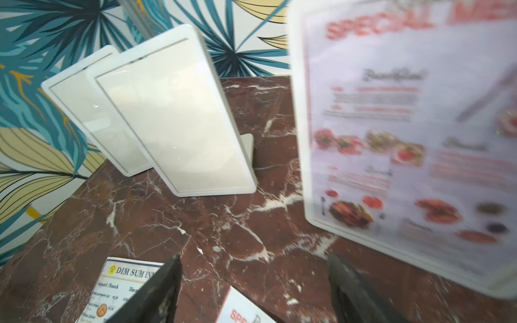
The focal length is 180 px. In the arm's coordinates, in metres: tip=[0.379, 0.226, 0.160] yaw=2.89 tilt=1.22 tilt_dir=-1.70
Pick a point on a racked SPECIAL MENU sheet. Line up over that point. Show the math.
Racked SPECIAL MENU sheet: pixel (412, 66)
Spot straight below the gripper: (297, 300)
Offset right in the picture ≈ 0.097 m
Offset up in the picture ≈ 0.069 m
Picture right, in the arm's axes = (cos(yaw), sin(yaw)) = (cos(2.89), sin(2.89)) = (-0.969, 0.249)
Picture up, in the arm's axes = (-sin(yaw), cos(yaw)) = (-0.249, -0.969)
Move = offset right × picture right + offset up × picture up = 0.097 × (-0.969, 0.249) + 0.069 × (-0.249, -0.969) = (-0.111, -0.043) m
Goal = tip + move = (0.379, 0.226) + (-0.111, -0.043) = (0.268, 0.183) m
Distance to move = √((-0.111)² + (-0.043)²) = 0.119 m
Lined up before moving (within 0.02 m)? 0.119 ≥ 0.02, so no
